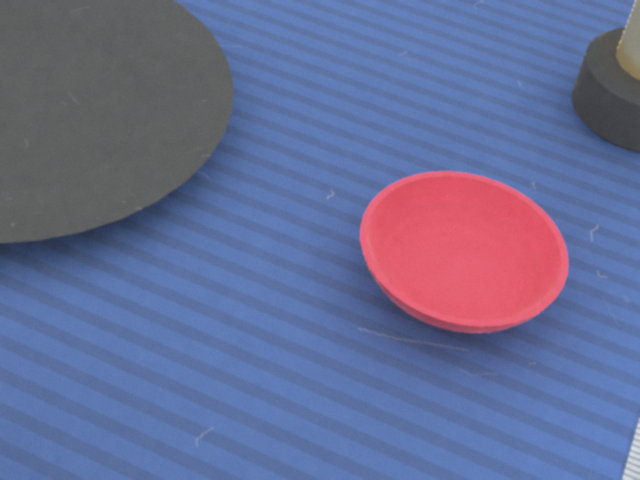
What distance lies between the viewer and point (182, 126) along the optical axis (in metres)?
0.501

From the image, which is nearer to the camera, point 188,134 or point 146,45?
point 188,134

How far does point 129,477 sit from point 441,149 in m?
0.234

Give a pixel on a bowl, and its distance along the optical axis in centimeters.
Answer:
(463, 251), 47.6 centimeters

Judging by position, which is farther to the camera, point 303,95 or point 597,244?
point 303,95

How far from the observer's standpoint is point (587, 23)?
24.34 inches

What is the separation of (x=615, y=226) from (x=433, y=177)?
3.77 inches

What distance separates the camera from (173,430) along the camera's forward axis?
40.1cm

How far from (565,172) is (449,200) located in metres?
0.078

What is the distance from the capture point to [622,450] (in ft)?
1.366

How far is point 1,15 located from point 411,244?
252 millimetres

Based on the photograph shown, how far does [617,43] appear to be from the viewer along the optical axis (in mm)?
546

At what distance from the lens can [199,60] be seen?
0.533m

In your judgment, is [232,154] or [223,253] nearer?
[223,253]

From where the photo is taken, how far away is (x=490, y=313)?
0.451m

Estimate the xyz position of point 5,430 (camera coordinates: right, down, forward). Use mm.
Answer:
(-117, 71, 394)

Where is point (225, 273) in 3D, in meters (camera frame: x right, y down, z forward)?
(-0.041, 0.015, 0.458)

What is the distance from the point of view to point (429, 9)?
0.611 metres
